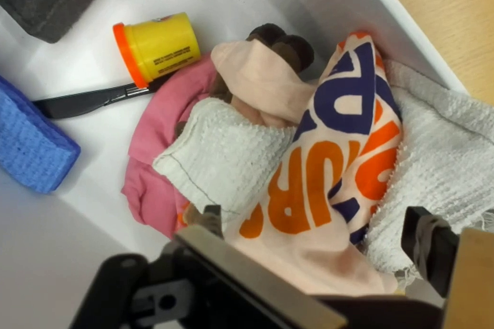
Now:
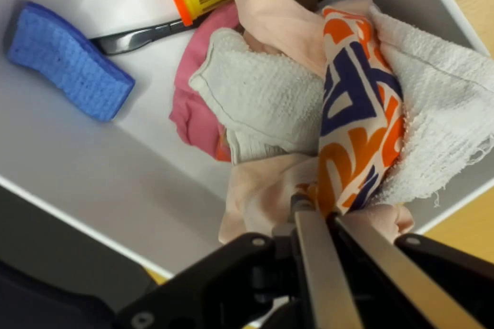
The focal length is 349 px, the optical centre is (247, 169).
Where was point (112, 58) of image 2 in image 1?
[57, 122]
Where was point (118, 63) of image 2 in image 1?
[63, 128]
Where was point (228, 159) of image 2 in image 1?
hidden
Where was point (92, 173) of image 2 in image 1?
[5, 258]
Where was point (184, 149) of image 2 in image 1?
[136, 229]
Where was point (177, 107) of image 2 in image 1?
[130, 180]
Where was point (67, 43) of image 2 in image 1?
[3, 104]
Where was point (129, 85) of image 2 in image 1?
[72, 153]
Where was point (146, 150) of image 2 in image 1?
[92, 229]
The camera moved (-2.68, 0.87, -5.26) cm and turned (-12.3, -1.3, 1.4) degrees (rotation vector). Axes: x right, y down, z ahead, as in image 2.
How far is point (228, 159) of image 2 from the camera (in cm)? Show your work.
Match in image 1: hidden, so can't triangulate
Estimated depth ≈ 39.9 cm
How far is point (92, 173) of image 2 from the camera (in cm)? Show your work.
Match in image 1: (5, 258)
Lens distortion: small
With the camera's turn undone = (5, 258) rotated by (12.3, 1.3, -1.4) degrees = (25, 186)
Disparity in x = 25 − 92 = -67 px
Pixels from centre = 25 − 247 = -222 px
Depth = (focal length × move right − pixels from centre × move ahead) / disparity = (349 × (-2.68) − (-222) × (-5.26)) / (-67) = (-935.32 − 1167.72) / (-67) = -2103.04 / (-67) = 31.4 cm
